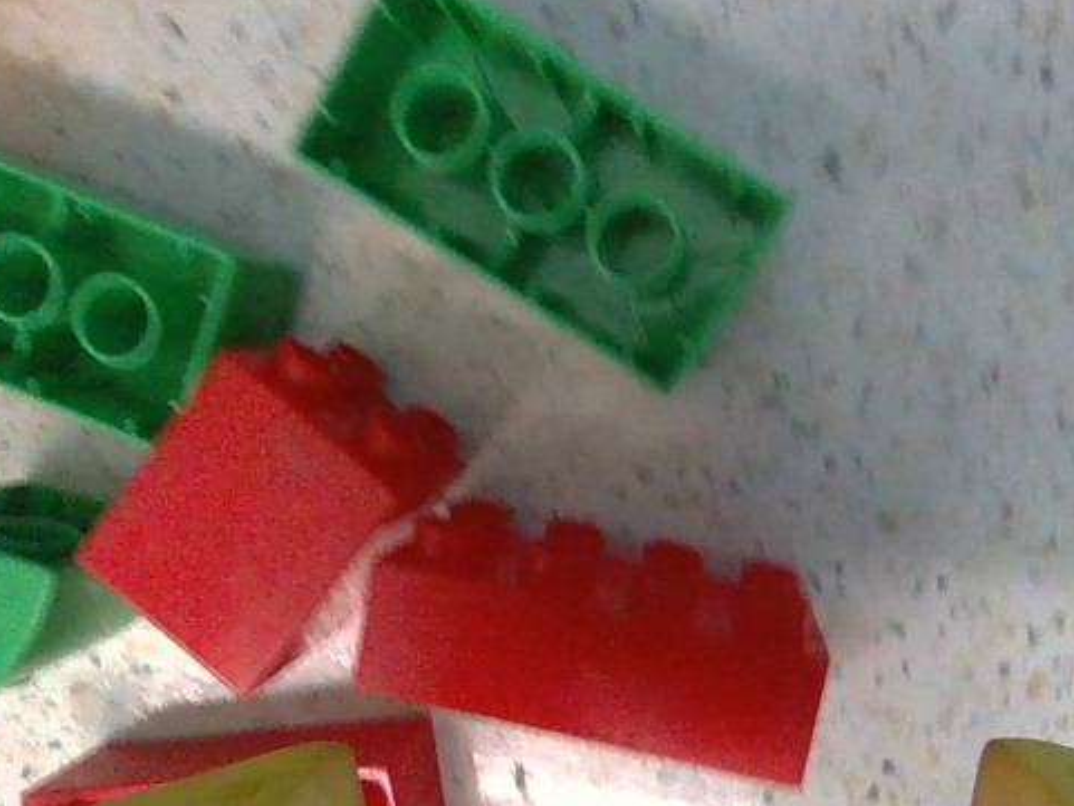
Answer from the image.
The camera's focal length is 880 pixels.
1. If some code reports x(the long red brick near column 595, row 641) < x(the short red brick near column 260, row 507) for this photo, which way across the image, left or right, does its x-axis run?
left
2. Would shifting the short red brick near column 260, row 507 to the left, in the camera's view, reduce its clearance from the long red brick near column 595, row 641?
no
